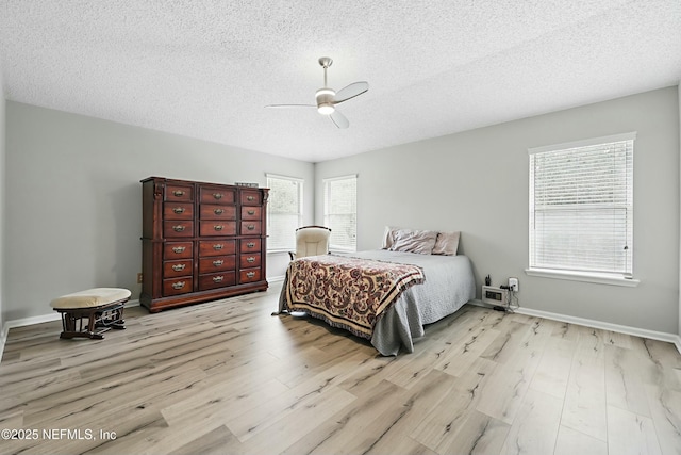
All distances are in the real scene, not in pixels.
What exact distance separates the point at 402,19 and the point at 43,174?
4136 mm

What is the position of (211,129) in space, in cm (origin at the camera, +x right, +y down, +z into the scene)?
(-184, -139, 416)

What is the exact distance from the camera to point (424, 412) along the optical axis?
1737mm

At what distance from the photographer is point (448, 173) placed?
4.38 metres

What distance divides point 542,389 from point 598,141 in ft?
9.05

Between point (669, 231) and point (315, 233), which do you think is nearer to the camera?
point (669, 231)

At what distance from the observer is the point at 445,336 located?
295 centimetres

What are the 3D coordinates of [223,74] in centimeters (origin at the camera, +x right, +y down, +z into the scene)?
(-106, -139, 267)

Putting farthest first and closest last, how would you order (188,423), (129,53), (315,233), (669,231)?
(315,233)
(669,231)
(129,53)
(188,423)

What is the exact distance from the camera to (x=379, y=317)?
2611 mm

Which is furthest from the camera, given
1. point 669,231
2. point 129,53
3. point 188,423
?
point 669,231

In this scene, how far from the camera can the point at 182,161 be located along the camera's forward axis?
4.45 m

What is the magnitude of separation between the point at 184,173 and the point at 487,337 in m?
4.57

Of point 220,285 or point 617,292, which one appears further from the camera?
point 220,285

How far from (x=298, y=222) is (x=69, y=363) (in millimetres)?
4184

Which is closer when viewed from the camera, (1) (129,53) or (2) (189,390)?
(2) (189,390)

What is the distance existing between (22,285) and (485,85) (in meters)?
5.34

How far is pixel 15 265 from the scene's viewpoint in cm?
320

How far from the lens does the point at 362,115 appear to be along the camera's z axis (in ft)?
12.1

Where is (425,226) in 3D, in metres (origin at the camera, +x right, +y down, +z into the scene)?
(1.33, -0.02, 4.61)

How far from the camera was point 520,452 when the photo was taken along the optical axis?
144cm

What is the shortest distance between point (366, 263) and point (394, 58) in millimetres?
1947

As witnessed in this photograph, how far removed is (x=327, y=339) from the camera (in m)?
2.84
